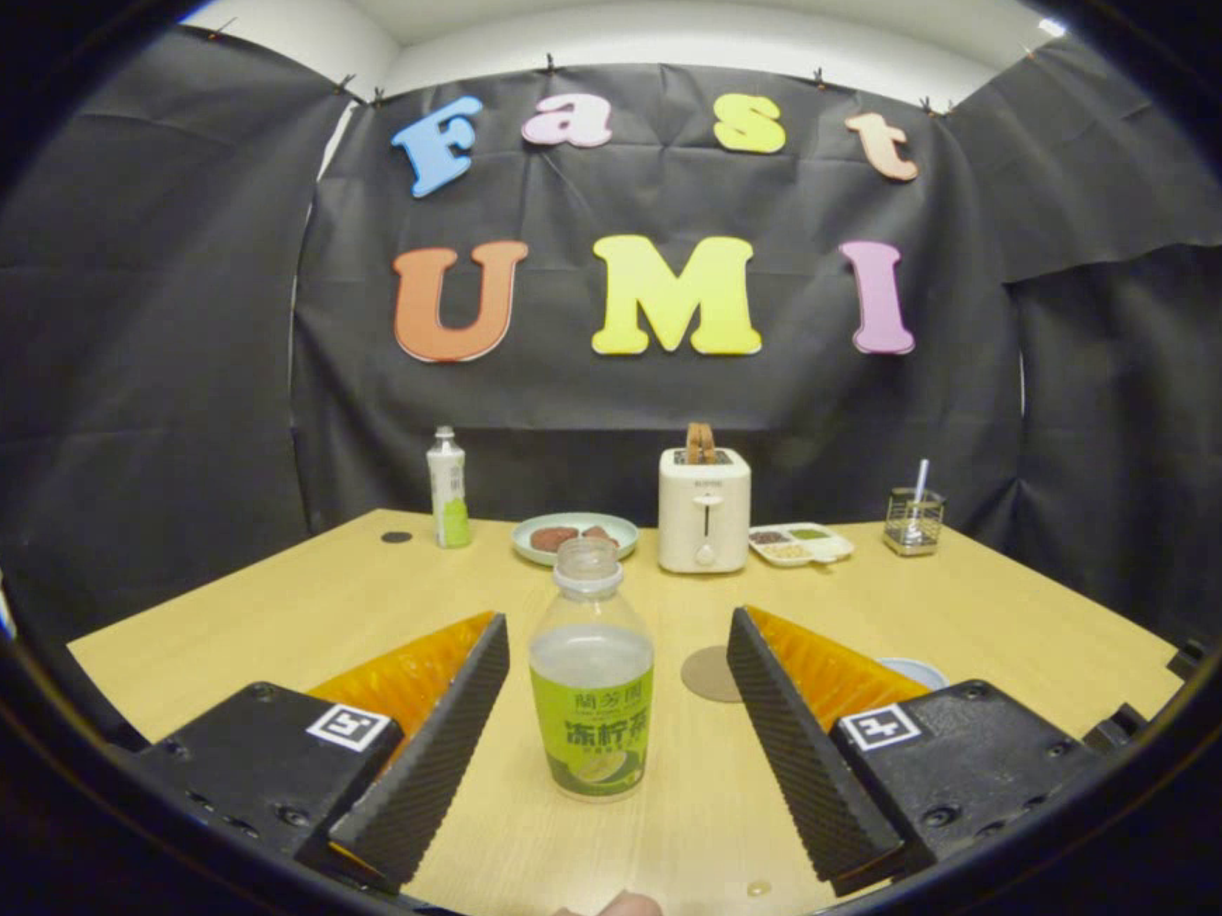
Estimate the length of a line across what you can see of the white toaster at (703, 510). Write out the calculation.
Actual size ≈ 12.4 cm
Edges: (659, 510), (749, 510)
Apparent size = 749 − 659 = 90 px
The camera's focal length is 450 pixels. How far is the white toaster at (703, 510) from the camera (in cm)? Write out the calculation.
Distance = focal length × actual size / apparent size = 450 × 12.4 / 90 = 62.0 cm
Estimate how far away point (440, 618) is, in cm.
43.1
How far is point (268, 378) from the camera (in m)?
0.752
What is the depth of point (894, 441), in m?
0.911
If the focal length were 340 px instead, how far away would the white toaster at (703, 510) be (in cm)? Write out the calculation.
Distance = focal length × actual size / apparent size = 340 × 12.4 / 90 = 46.8 cm
